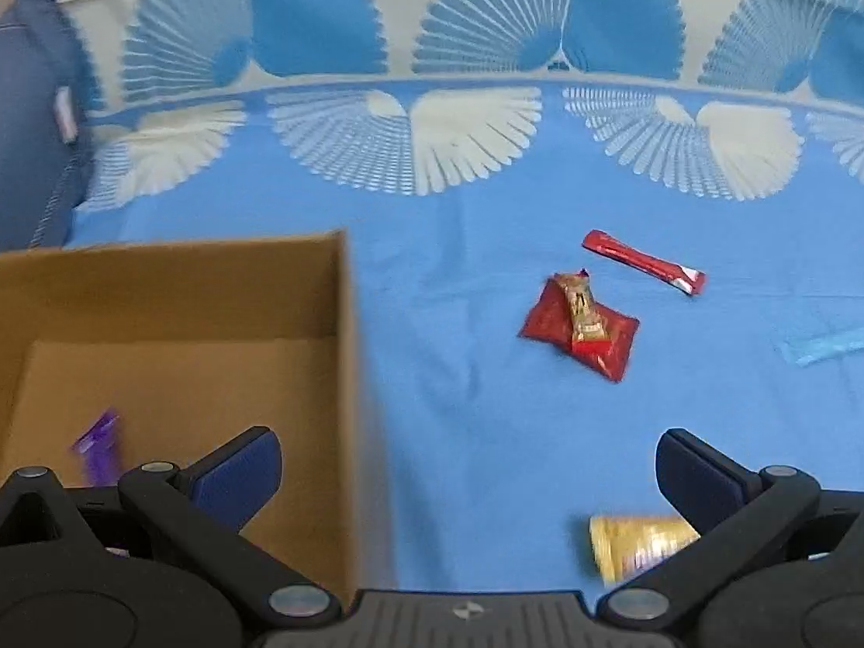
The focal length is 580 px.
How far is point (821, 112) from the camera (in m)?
0.57
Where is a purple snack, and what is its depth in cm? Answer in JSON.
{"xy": [98, 446], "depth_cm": 28.6}
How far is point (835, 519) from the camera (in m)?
0.08
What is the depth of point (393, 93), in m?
0.54
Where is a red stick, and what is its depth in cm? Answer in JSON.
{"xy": [645, 264], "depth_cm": 44.6}
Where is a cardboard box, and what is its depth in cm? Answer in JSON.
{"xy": [347, 365], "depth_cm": 25.4}
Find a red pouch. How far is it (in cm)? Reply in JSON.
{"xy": [617, 352], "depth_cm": 40.3}
